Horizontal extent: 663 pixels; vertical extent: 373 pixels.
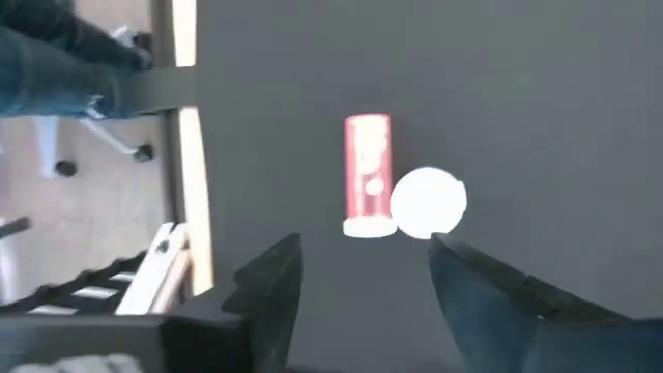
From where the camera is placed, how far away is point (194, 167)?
227 millimetres

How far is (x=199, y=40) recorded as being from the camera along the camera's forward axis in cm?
21.5

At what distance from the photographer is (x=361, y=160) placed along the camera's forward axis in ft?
0.591

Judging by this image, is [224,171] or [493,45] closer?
[493,45]

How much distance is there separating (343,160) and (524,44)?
112 mm

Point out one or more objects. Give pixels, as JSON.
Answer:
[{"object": "upright white-capped bottle", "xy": [429, 202]}]

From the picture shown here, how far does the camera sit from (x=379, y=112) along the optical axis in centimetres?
19.2

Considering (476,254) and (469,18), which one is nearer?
(476,254)

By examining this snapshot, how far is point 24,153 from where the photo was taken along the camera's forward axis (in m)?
1.082

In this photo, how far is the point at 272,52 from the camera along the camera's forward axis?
20.4 centimetres

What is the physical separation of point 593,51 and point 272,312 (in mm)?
190

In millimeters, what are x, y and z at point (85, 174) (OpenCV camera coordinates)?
(-764, -44, 1025)

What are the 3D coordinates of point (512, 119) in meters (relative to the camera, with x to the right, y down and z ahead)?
(0.094, -0.036, 0.174)

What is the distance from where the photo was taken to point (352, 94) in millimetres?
194

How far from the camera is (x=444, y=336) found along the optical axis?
0.648ft

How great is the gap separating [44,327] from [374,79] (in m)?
0.182
